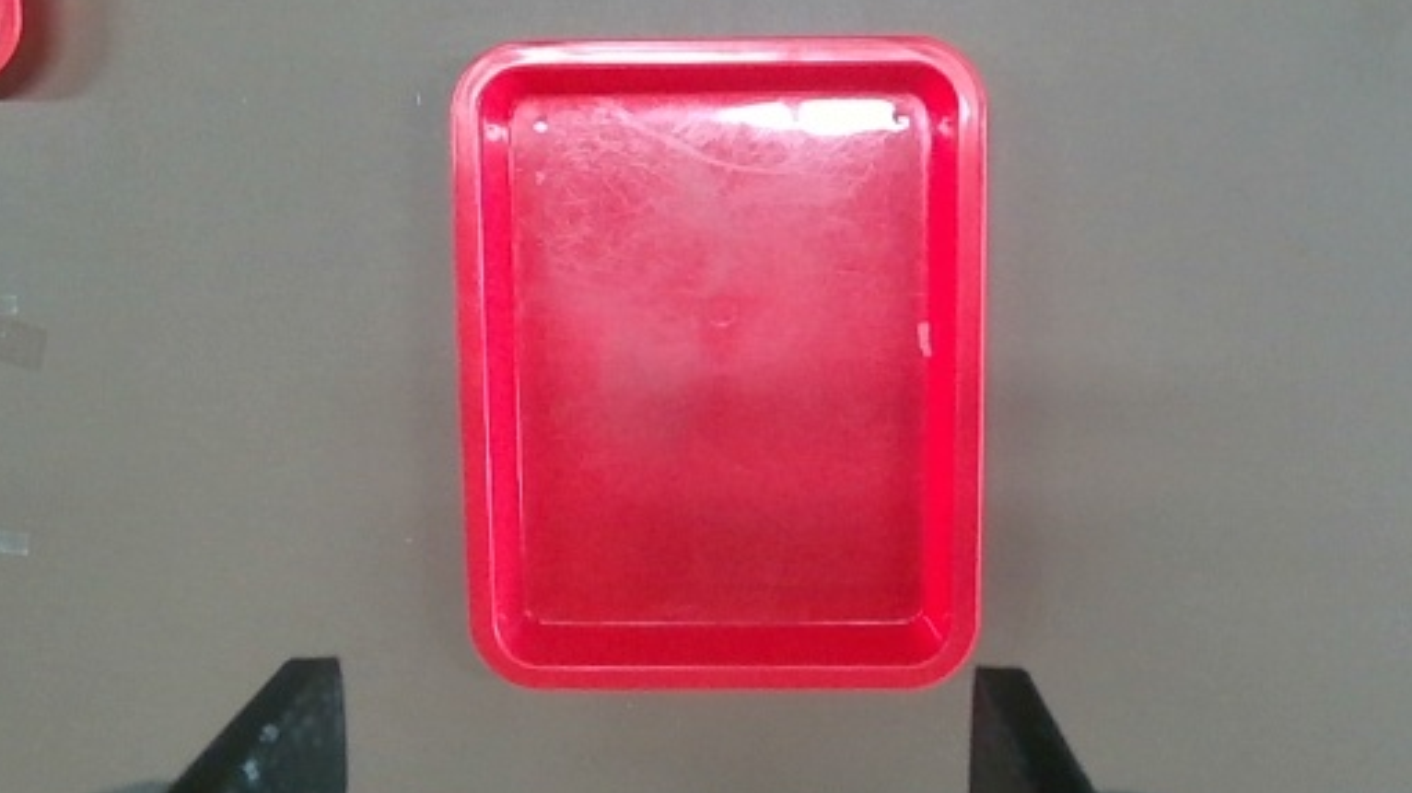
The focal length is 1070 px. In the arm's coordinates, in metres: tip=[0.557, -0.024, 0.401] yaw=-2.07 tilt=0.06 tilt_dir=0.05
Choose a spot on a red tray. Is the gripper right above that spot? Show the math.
Red tray: at (722, 239)
Spot straight below the gripper: (734, 360)
Error right in the picture ≈ -0.006 m
Error up in the picture ≈ 0.065 m
Picture right, in the arm's axes = (cos(yaw), sin(yaw)) = (cos(-2.07), sin(-2.07)) = (-0.479, -0.878)
Picture up, in the arm's axes = (-sin(yaw), cos(yaw)) = (0.878, -0.479)
Move = error right * picture right + error up * picture up = -0.006 * (-0.479, -0.878) + 0.065 * (0.878, -0.479) = (0.060, -0.026) m
Goal = tip + move = (0.557, -0.024) + (0.060, -0.026) = (0.617, -0.050) m
Distance to move = sqrt(0.060^2 + (-0.026)^2) = 0.065 m
Lined up (within 0.02 m)? 0.065 >= 0.02, so no
